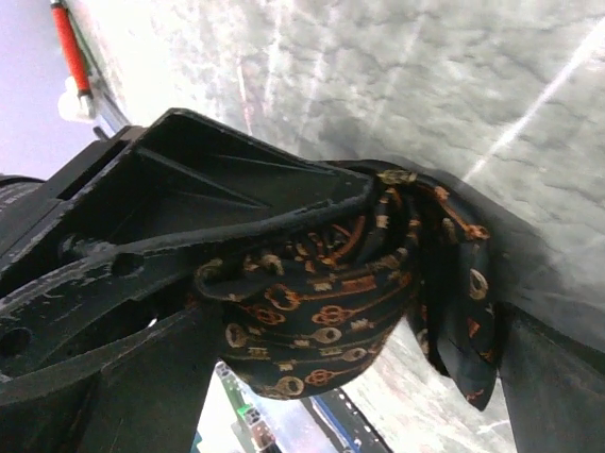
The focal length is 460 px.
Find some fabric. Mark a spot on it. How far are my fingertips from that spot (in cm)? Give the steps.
Where the fingertips would meet: at (354, 311), depth ≈ 14.9 cm
Fabric: at (324, 291), depth ≈ 13.8 cm
Ahead = object depth - fingertip depth = 13.8 - 14.9 = -1.1 cm
Right of the fingertips ≈ -0.8 cm
Down from the fingertips ≈ -0.7 cm
Distance = √(ahead² + right² + down²) = √((-1.1)² + (-0.8)² + (-0.7)²) = 1.5 cm
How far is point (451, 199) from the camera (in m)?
0.14
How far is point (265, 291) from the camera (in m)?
0.14
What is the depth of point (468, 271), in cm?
13.4
